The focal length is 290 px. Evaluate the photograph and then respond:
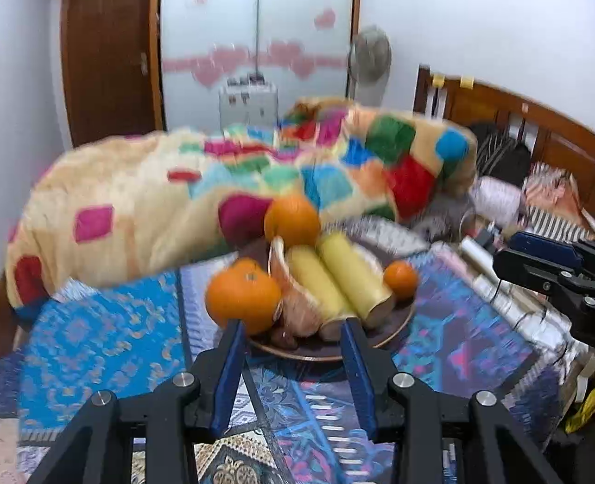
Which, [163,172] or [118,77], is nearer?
[163,172]

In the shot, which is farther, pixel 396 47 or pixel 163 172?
pixel 396 47

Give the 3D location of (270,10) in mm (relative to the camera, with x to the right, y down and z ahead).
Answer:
(-184, -1656, 1530)

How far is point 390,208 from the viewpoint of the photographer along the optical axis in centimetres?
62.7

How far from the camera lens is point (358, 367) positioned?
8.3 cm

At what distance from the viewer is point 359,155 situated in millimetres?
754

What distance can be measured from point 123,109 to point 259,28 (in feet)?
4.421

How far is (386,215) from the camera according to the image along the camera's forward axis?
62.4cm

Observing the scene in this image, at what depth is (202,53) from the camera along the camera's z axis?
1.571 m

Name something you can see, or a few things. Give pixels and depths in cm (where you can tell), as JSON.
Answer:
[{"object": "wooden headboard", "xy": [549, 136]}, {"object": "bunched multicolour blanket", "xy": [248, 196], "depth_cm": 49.6}, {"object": "small dark fruit", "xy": [282, 338], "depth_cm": 21.9}, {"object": "dark brown plate", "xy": [401, 326], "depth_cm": 22.7}]

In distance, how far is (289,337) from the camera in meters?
0.220

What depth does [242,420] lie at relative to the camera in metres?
0.179

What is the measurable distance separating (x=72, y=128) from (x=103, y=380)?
8.967 ft

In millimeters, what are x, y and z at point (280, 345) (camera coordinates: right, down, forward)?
(-13, 83, 217)

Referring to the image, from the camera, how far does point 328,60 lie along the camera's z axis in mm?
1892

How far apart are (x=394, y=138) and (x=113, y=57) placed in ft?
8.002

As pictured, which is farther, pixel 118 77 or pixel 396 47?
pixel 118 77

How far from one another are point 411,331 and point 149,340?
9.98 inches
